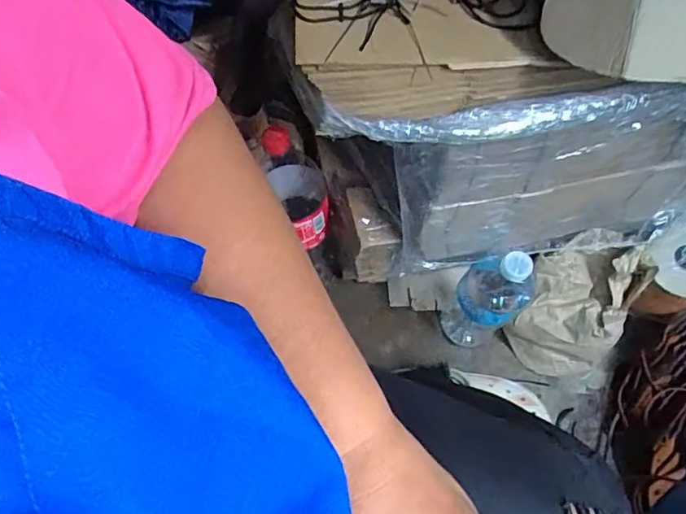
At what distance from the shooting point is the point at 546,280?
701 millimetres

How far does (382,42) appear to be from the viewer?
40.9 cm

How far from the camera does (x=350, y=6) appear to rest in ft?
1.423

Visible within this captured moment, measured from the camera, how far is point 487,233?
0.576 m

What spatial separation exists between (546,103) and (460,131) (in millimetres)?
77

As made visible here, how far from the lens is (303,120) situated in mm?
641

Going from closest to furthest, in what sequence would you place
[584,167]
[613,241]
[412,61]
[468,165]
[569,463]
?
[569,463], [412,61], [468,165], [584,167], [613,241]

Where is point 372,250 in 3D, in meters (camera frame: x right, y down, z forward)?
(0.035, -0.008, 0.635)

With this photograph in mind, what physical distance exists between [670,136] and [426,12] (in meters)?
0.259

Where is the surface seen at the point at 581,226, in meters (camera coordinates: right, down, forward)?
(0.280, -0.036, 0.626)

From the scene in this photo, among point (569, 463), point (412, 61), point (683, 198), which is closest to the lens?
point (569, 463)

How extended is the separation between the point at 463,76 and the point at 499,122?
4.6 cm

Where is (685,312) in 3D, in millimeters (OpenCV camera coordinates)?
(448, 73, 699)

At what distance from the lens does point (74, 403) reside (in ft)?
0.463

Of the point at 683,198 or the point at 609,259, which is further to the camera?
the point at 609,259

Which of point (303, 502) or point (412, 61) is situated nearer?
point (303, 502)

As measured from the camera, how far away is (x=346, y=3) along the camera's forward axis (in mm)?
437

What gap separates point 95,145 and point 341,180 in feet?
1.543

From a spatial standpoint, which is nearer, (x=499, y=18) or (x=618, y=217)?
(x=499, y=18)

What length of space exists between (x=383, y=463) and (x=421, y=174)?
0.295 m

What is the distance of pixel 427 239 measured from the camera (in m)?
0.570

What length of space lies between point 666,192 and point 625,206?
1.70 inches

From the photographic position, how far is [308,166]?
2.173ft
